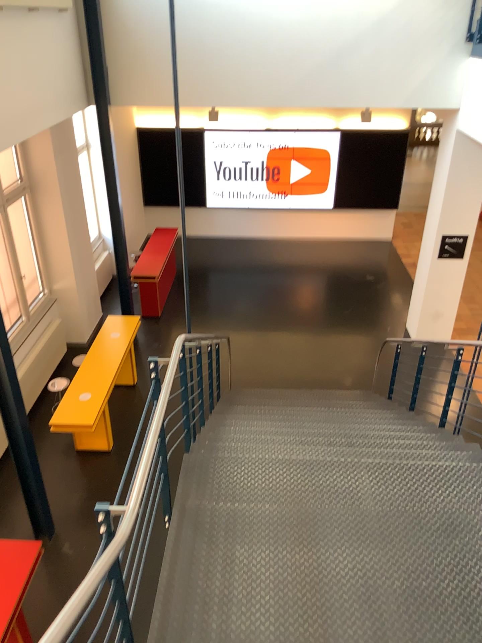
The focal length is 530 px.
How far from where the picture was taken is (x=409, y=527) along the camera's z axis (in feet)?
9.63

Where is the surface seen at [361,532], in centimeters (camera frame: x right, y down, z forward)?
(66, 119, 291)

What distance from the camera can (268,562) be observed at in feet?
9.02

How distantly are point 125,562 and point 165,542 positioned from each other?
2.17 ft

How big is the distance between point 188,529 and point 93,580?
164cm

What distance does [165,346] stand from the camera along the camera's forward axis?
270 centimetres

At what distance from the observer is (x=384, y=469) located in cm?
333

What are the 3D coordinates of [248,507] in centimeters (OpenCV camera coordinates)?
(5, 111, 306)

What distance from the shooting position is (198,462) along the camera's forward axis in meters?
3.45

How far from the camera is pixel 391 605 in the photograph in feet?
8.37

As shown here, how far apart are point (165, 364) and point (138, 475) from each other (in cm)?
66

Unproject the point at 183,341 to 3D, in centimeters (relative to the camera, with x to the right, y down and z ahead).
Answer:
(-30, 14, 284)

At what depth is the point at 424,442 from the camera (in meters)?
4.03

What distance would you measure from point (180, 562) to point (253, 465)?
87 cm

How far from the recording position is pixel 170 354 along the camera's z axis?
104 inches

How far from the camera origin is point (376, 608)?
2.54 metres
